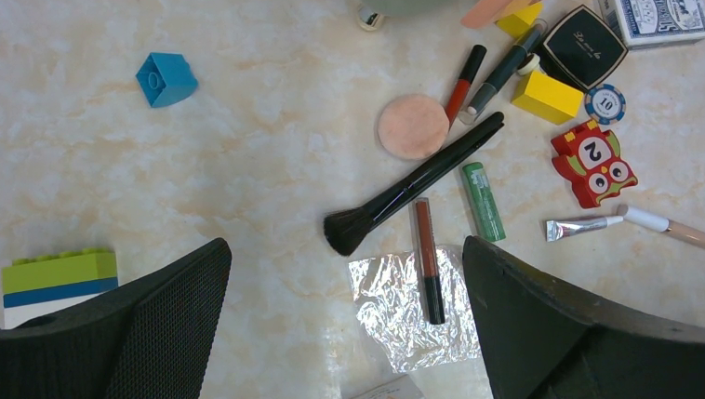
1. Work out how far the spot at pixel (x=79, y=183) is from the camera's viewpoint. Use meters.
0.319
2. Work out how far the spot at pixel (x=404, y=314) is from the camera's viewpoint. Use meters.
0.335
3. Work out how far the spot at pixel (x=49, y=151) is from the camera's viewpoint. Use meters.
0.320
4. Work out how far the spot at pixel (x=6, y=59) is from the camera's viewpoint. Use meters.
0.325
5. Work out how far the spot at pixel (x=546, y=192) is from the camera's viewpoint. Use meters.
0.362
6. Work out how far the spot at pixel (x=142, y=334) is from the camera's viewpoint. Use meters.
0.085
